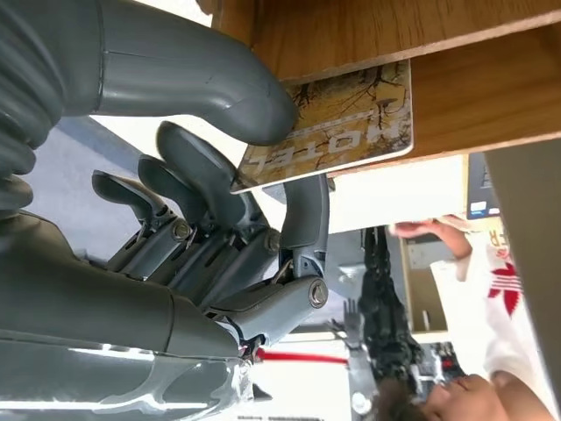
**How far is point (507, 286) from where the picture was taken in inches? Answer in a sentence.**
Seen from the camera, point (507, 286) lies at a depth of 29.8 inches.

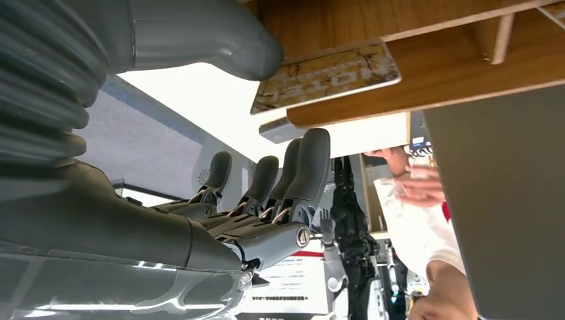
**How far is point (537, 175) from where the picture was taken in inches? Answer in a sentence.**
Seen from the camera, point (537, 175) lies at a depth of 7.8 inches.

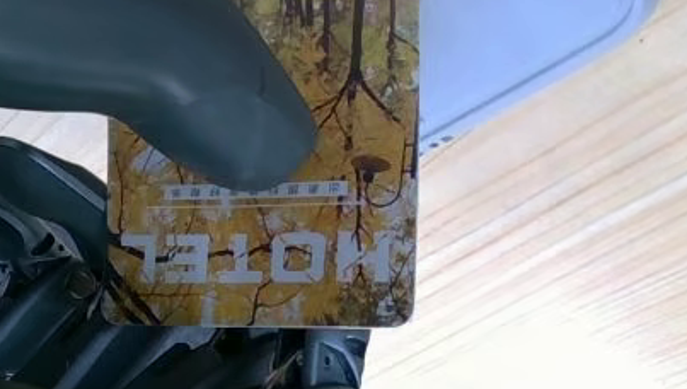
**How far is point (348, 140) from where the picture was taken in inches? Answer in a sentence.**
Seen from the camera, point (348, 140) lies at a depth of 5.0 inches.

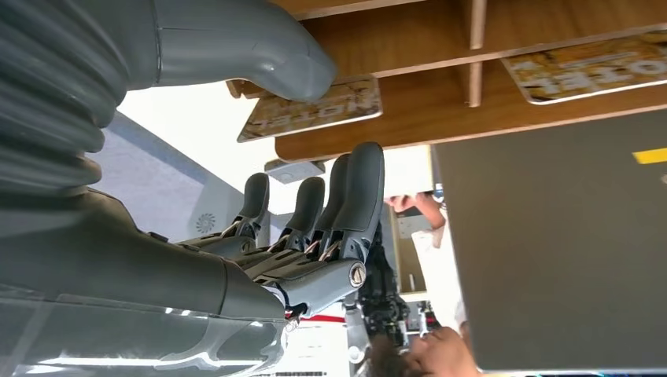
**How far is the room key card at (314, 109) from where the picture was taken in inches? Answer in a sentence.**
Seen from the camera, the room key card at (314, 109) lies at a depth of 4.8 inches.

